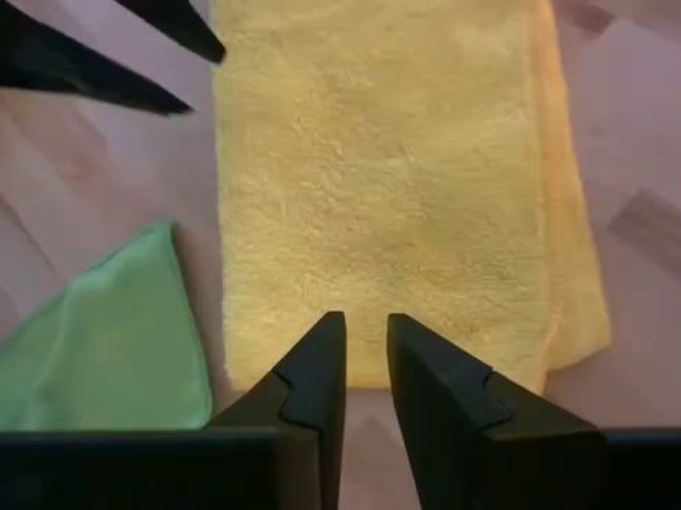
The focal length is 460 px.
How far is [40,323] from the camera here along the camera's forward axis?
0.275 meters

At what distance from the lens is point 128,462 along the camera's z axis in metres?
0.034

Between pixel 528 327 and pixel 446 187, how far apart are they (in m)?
0.061

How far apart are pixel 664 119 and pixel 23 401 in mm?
345

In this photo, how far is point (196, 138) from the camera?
9.43 inches

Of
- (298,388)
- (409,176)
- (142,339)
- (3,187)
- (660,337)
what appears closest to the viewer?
(298,388)

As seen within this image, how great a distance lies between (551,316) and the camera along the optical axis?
16.5cm

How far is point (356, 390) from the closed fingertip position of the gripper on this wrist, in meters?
0.094

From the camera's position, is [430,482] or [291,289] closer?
[430,482]

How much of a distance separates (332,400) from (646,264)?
5.44 inches

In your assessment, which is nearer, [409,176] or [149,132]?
[409,176]

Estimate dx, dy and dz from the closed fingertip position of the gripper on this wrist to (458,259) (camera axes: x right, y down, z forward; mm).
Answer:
(37, -16, 70)

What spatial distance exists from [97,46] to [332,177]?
190 millimetres

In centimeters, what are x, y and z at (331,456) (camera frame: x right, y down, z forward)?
(-0.1, 2.8, 6.3)

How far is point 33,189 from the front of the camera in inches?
11.68

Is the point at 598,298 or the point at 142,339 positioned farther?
the point at 142,339

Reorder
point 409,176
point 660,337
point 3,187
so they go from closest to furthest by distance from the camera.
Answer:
point 660,337, point 409,176, point 3,187

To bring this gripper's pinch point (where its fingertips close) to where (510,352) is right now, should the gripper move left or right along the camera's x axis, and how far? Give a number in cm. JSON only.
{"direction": "right", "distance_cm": 5.3}

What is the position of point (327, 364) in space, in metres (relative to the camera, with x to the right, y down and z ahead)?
(-0.002, 0.018, 0.076)

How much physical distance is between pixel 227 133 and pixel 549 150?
0.144m

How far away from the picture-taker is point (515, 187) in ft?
0.565

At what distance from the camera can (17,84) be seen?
163 millimetres

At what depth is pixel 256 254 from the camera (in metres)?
0.209

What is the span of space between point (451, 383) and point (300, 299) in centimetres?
13.3

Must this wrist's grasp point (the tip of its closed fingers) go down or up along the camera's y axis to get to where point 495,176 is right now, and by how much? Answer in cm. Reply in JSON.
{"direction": "up", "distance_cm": 4.8}

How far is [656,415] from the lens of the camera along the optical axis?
0.152 m

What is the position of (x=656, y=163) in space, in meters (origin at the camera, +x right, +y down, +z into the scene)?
(0.106, -0.031, 0.155)
